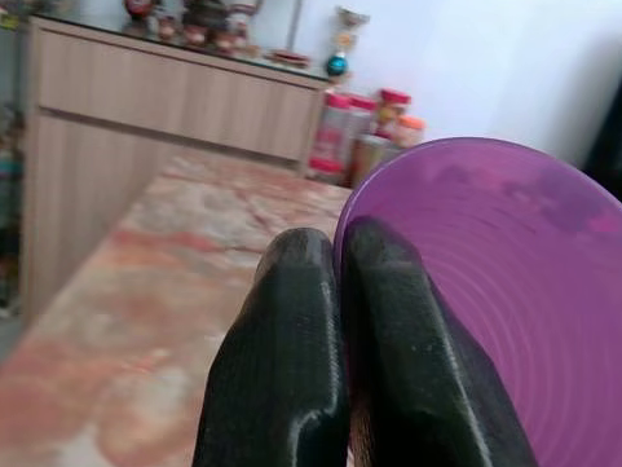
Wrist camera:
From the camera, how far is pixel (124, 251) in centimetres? 51.6 cm
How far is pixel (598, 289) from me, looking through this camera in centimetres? 12.1 cm
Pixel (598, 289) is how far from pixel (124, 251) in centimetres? 46.9 cm
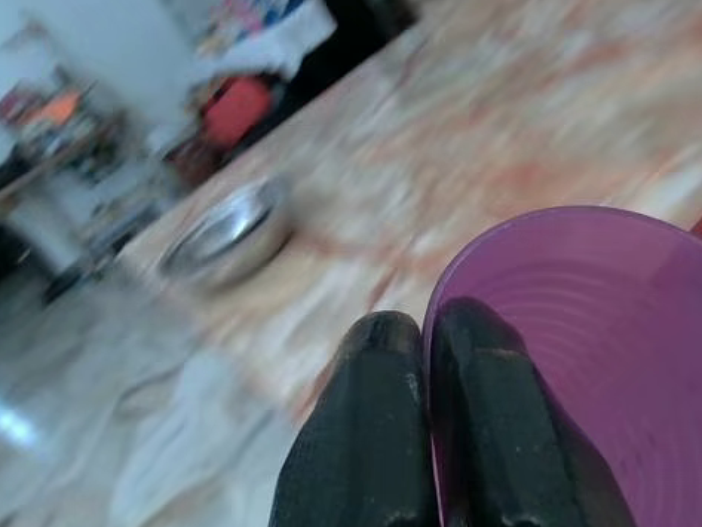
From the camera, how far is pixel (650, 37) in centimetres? 54.3 cm
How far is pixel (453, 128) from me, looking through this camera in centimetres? 60.6 cm
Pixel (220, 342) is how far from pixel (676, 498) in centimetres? 40.5 cm
